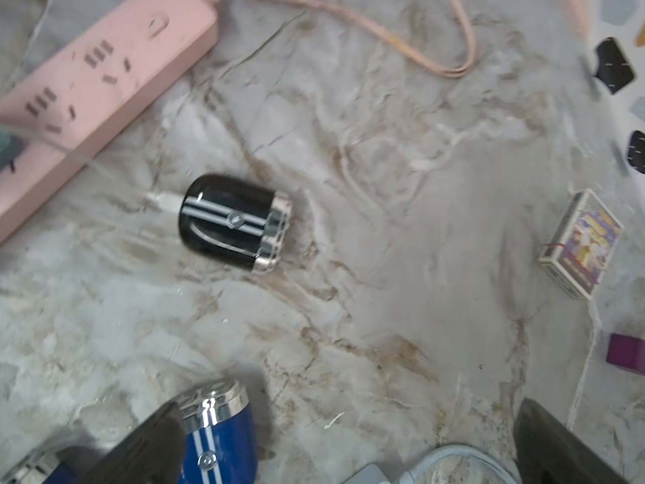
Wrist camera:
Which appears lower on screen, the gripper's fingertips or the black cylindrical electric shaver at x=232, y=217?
The gripper's fingertips are lower in the picture.
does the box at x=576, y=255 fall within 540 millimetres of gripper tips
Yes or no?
Yes.
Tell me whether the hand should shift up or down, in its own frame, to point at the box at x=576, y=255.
To aim directly at the box at x=576, y=255, the end effector must shift, in its own frame, down.
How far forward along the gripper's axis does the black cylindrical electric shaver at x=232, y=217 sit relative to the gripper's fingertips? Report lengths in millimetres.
138 millimetres more.
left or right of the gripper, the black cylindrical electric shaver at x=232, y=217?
It's left for the black cylindrical electric shaver at x=232, y=217.
